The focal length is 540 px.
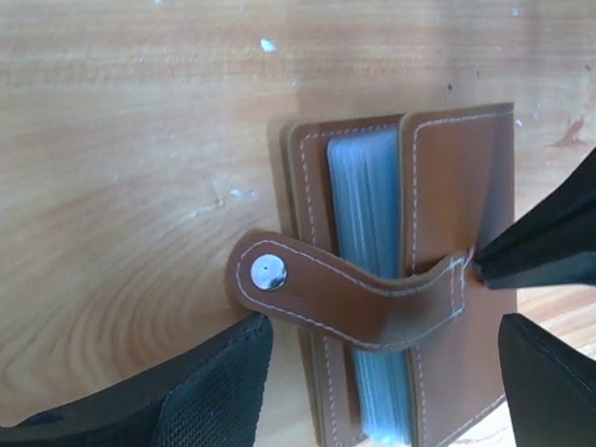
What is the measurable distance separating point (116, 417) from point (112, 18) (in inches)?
3.61

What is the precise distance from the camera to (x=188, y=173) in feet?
0.464

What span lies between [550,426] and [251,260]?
3.36 inches

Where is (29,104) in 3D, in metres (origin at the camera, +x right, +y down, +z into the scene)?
(-0.056, -0.025, 0.124)

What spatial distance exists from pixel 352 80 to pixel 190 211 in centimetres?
6.2

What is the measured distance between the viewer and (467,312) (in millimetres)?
161

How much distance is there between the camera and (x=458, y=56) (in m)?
0.182

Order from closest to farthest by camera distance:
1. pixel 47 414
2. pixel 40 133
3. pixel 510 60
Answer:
pixel 47 414
pixel 40 133
pixel 510 60

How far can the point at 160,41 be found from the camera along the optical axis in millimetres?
136

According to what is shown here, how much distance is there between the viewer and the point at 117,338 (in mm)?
137

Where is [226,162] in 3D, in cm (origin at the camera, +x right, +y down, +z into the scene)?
(-1.8, -1.6, 14.6)

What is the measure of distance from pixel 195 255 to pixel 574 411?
0.321ft

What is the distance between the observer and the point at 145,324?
0.140m

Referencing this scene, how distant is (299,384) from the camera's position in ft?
0.535

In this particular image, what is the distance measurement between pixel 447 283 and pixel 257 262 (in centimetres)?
5.4

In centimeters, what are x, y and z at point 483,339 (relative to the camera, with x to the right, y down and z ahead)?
(6.1, 3.8, 16.8)

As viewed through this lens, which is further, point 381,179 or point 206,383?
point 381,179

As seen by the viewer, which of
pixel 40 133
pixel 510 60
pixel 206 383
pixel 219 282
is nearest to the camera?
pixel 206 383

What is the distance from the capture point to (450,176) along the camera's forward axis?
0.481ft

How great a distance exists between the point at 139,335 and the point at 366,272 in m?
0.059

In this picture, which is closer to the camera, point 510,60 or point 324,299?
point 324,299

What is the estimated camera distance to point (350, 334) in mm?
140

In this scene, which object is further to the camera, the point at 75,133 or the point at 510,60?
the point at 510,60
